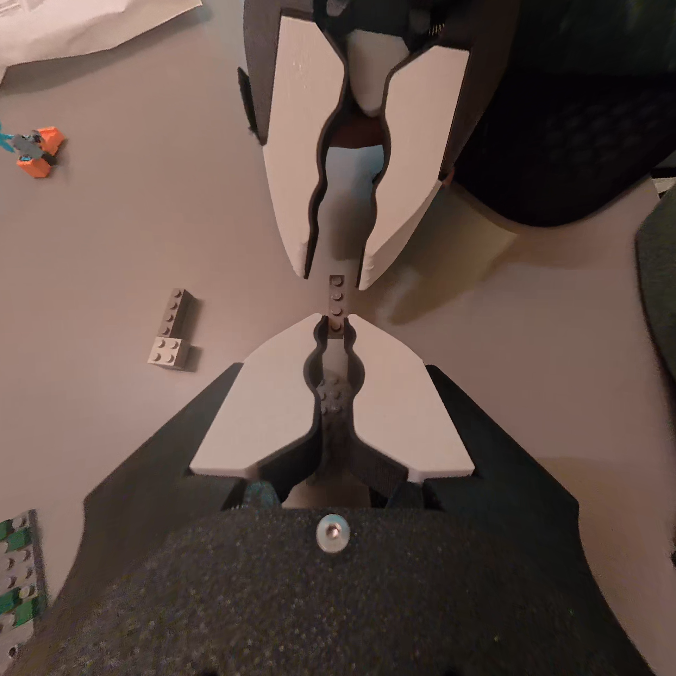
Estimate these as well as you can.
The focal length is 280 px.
I'd like to know the distance between the point at x=230, y=348 and the dark grey bar seen at x=171, y=329. (in cm) Number only.
=> 3.4
Estimate the distance from the camera to the dark grey one-by-four plate seen at x=336, y=298. (in cm) Number only.
=> 14.4
what is distance of the dark grey bar seen at x=171, y=329 to the camera
(in cm) Number only.
=> 16.8
Compute the depth of the dark grey half-round plate seen at x=332, y=398 in camera coordinates. (in cm) Number only.
=> 16.0
Would the point at x=144, y=408 be farther from the viewpoint than the point at x=52, y=139? (yes/no)
=> no
How far is the point at x=656, y=126 from where the picture was taken? (in cm) Number only.
=> 18.4
Please determine how far apart the dark grey half-round plate seen at x=332, y=398 and the dark grey one-by-four plate seen at x=336, y=298 are. (in cm) Number only.
=> 5.7
